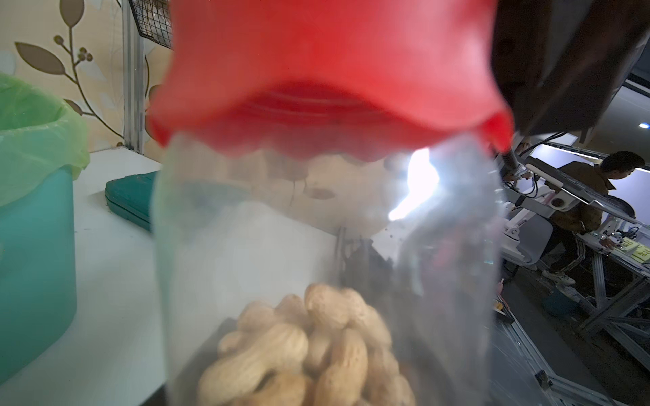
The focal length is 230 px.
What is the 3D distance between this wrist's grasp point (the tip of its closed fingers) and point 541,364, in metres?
0.784

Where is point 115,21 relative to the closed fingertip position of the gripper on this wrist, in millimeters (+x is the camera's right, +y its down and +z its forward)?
(-533, -482, 481)

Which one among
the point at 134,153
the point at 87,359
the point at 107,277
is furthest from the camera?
the point at 134,153

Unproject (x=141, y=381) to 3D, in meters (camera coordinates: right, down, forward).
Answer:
(-0.222, 0.205, 0.275)

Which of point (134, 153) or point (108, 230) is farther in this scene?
point (134, 153)

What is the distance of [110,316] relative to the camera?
317 millimetres

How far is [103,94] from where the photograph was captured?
1.998 ft

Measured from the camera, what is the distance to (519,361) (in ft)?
1.776

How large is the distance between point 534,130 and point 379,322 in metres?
0.238

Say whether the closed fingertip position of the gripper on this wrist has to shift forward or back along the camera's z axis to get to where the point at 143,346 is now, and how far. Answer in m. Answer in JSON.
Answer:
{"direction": "forward", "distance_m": 0.208}

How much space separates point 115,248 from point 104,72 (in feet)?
1.594

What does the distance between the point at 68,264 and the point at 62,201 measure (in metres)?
0.078

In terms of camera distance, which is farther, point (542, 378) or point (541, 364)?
point (541, 364)

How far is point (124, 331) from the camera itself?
0.308 m

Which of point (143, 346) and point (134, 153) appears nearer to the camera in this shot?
point (143, 346)

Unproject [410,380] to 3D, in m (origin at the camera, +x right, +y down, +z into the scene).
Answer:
(0.025, 0.048, 0.064)

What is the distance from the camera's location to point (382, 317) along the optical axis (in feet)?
1.074

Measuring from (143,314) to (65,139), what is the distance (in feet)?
0.845

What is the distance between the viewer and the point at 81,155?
20.5 centimetres

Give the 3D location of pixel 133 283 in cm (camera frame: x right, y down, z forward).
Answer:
(-30.7, 12.3, 36.4)

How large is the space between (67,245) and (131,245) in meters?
0.209

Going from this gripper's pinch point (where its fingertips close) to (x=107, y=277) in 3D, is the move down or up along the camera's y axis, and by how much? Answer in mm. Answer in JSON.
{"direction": "down", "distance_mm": 61}

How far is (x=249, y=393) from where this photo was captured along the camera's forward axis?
83 mm

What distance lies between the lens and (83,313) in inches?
12.11

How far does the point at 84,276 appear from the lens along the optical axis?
344mm

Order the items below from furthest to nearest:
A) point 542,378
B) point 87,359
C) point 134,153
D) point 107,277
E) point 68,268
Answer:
point 134,153, point 542,378, point 107,277, point 87,359, point 68,268

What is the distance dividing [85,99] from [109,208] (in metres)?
0.326
